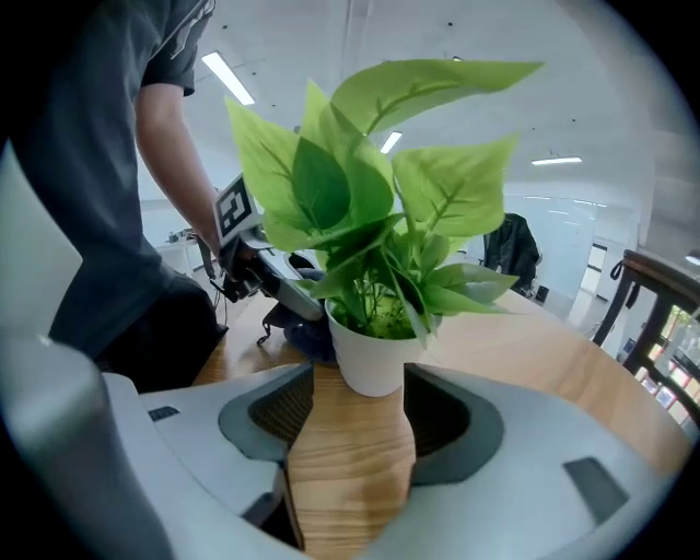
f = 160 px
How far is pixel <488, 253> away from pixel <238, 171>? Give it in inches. It comes to 225.7 in.
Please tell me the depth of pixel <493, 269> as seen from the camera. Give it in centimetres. The camera is 142.7 cm from pixel <493, 269>.
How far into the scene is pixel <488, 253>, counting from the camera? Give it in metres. Depth: 1.441 m.
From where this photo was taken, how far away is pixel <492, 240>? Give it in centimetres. Maybe 134.6 cm.
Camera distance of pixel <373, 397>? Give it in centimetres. That's 18.0 cm.
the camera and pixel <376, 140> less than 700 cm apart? yes
